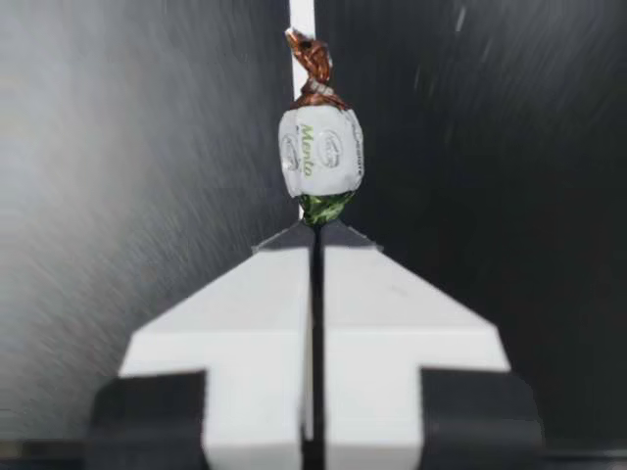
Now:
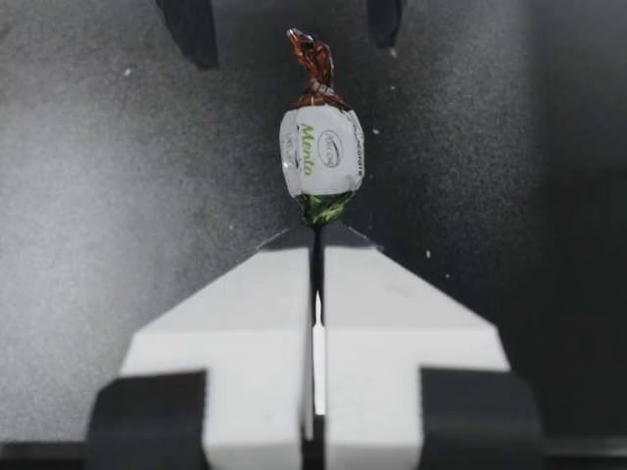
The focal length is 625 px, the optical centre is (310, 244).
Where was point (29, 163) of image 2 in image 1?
out of view
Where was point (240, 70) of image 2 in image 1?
out of view
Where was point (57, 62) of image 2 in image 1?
out of view
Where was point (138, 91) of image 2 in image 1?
out of view
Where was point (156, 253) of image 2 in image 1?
[77, 22]
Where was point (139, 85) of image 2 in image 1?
out of view
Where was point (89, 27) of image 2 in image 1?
out of view
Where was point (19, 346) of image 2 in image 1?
out of view
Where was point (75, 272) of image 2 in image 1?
out of view
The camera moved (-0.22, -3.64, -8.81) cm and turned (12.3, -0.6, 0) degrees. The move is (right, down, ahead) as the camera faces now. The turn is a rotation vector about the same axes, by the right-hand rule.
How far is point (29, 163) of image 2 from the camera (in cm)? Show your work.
Same point in image 1: out of view, so can't triangulate
Estimated depth ≈ 34.6 cm
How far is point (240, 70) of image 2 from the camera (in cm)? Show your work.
Same point in image 1: out of view, so can't triangulate
Estimated depth ≈ 35.1 cm
